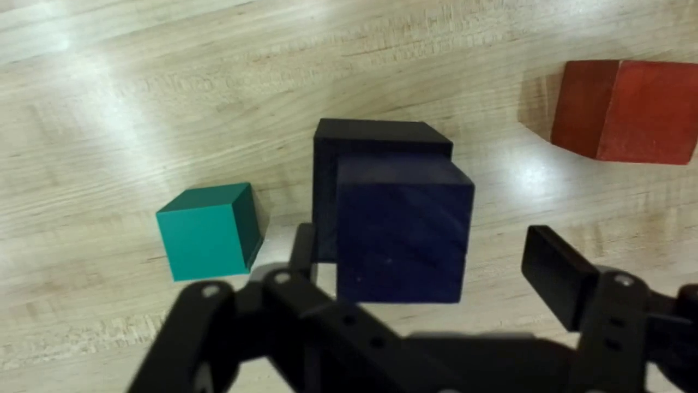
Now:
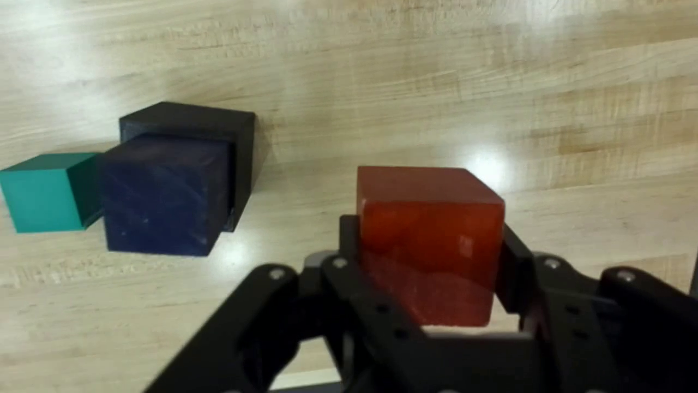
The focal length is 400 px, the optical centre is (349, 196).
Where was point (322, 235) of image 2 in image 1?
[496, 261]
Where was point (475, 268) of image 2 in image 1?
moved
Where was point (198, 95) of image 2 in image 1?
[360, 108]
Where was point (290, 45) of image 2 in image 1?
[471, 38]
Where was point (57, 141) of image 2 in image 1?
[203, 174]
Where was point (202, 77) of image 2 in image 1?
[366, 86]
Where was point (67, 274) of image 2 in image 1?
hidden
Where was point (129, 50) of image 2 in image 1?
[286, 63]
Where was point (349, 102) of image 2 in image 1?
[538, 99]
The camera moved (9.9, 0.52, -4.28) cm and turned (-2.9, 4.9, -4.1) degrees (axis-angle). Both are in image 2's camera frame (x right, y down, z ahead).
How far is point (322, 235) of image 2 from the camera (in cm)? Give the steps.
Match in image 1: (496, 261)
Lens distortion: small
With the camera's turn undone = (496, 261) rotated by (2.9, -4.9, 4.1) degrees = (453, 248)
Disparity in x = 453 - 322 = 131 px
Pixels from centre = 453 - 349 = 104 px
Depth = (focal length · move right - pixels from centre · move ahead) / disparity = (400 · 9.9 - 104 · (-4.28)) / 131 = (3960 - (-445.12)) / 131 = 4405.12 / 131 = 33.6 cm
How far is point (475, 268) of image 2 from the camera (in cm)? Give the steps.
Match in image 1: it moved, so can't triangulate
Estimated depth ≈ 14.3 cm
